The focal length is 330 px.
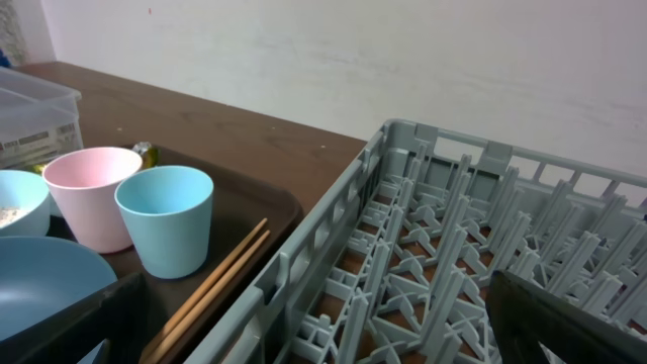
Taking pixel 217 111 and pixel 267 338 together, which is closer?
pixel 267 338

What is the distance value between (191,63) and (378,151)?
51.5cm

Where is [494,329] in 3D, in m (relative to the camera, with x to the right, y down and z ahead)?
(0.046, 0.039, 0.086)

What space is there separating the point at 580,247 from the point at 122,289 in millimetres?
343

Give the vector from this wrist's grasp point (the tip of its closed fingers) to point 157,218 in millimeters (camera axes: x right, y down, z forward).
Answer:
(-123, -6, 152)

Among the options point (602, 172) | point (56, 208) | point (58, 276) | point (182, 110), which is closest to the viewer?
point (58, 276)

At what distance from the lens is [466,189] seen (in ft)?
1.503

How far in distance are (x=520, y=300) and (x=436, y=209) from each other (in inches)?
14.48

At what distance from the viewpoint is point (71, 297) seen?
0.817 feet

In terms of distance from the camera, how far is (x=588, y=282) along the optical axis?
1.097ft

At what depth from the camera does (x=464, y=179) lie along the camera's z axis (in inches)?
16.12

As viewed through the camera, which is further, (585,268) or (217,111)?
(217,111)

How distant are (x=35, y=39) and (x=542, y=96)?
114.0cm

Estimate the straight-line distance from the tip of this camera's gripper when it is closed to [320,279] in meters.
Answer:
0.202

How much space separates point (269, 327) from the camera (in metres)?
0.209

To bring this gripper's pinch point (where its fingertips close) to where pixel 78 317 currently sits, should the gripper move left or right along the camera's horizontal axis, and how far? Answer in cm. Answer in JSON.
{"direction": "left", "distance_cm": 4.8}

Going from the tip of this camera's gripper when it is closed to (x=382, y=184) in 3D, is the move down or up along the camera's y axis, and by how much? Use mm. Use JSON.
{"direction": "up", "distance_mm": 29}

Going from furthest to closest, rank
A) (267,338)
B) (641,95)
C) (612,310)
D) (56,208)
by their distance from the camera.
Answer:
1. (641,95)
2. (56,208)
3. (612,310)
4. (267,338)

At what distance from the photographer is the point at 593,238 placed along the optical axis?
27.4cm

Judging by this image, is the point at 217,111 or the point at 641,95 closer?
the point at 641,95

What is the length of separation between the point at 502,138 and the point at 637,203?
223 millimetres

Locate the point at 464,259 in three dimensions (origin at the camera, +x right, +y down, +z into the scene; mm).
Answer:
(159, 87, 361)

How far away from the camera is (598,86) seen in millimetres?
468

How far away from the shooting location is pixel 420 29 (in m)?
0.526

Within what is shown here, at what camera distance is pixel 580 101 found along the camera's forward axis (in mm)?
483

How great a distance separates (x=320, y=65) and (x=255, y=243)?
392 mm

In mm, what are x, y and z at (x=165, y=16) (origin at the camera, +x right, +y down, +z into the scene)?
(-333, -351, 698)
